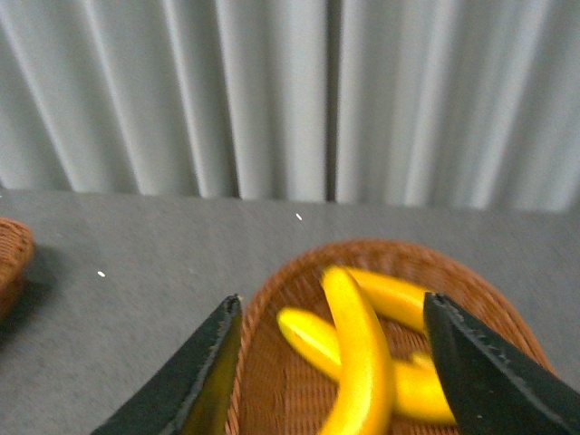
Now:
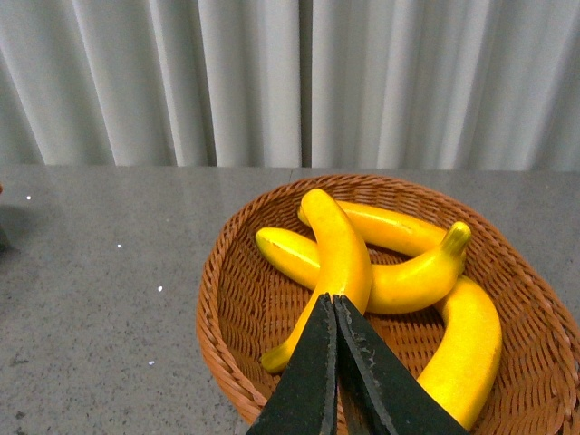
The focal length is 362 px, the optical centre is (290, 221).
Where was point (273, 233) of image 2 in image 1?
[295, 316]
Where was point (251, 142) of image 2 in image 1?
[275, 173]
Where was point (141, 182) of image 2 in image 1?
[166, 218]
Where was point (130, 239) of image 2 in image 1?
[155, 295]
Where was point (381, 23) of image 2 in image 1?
[414, 59]
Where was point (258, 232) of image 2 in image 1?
[280, 315]
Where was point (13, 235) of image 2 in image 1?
[45, 283]
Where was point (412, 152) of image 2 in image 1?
[442, 187]
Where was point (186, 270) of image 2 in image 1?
hidden
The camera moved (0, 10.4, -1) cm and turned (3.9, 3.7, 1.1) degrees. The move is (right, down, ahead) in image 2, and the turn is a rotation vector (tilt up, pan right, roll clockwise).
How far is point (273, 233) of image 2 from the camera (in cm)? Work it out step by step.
Same point in image 1: (295, 316)
Lens distortion: small
With the camera's turn undone = (295, 316) rotated by (-3.9, -3.7, -1.1) degrees = (274, 343)
Disparity in y = 343 - 233 = 110 px
Pixels from centre = 343 - 221 = 122 px
Depth = (focal length × move down - pixels from centre × move ahead) / disparity = (362 × 10.4 - 122 × (-1)) / 110 = (3764.8 - (-122)) / 110 = 3886.8 / 110 = 35.3 cm
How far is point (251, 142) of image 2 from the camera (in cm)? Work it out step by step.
Same point in image 1: (275, 173)
Lens distortion: small
With the camera's turn undone = (275, 173) rotated by (-3.9, -3.7, -1.1) degrees = (251, 198)
Disparity in y = 198 - 142 = 56 px
Pixels from centre = 198 - 221 = -23 px
Depth = (focal length × move down - pixels from centre × move ahead) / disparity = (362 × 10.4 - (-23) × (-1)) / 56 = (3764.8 - 23) / 56 = 3741.8 / 56 = 66.8 cm
